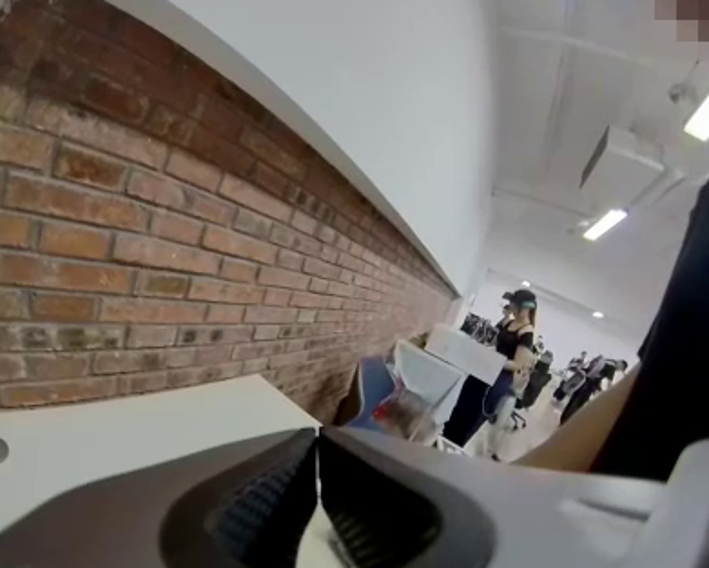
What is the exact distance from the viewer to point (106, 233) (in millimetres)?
338

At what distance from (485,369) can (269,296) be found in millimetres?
1865

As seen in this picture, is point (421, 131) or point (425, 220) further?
point (425, 220)

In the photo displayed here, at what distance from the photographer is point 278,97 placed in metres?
0.41

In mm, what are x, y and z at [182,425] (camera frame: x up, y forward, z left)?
(-305, 466, 360)

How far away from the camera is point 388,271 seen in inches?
59.26

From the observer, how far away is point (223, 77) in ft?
1.36

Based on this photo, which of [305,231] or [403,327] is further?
[403,327]

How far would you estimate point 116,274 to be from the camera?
37.3cm

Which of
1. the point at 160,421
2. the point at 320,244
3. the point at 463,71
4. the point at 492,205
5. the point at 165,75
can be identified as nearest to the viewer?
the point at 165,75

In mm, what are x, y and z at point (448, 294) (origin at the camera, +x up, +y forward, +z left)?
(-140, 3717, -1288)

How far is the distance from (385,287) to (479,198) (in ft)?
5.58

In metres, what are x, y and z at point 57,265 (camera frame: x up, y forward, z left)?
(0.038, 0.276, 0.458)

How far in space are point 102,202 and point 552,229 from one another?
5.19 metres

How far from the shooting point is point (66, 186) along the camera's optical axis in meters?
0.26

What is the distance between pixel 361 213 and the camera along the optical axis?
104.1 cm

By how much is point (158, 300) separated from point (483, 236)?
4298 millimetres

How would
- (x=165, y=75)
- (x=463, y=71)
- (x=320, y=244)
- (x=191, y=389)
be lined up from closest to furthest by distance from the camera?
(x=165, y=75) → (x=191, y=389) → (x=320, y=244) → (x=463, y=71)

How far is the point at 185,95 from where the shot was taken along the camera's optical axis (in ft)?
1.22

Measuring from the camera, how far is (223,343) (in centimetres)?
65.8

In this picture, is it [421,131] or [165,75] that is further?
[421,131]

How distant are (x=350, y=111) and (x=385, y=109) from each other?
0.527 feet

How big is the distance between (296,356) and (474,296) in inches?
166.83
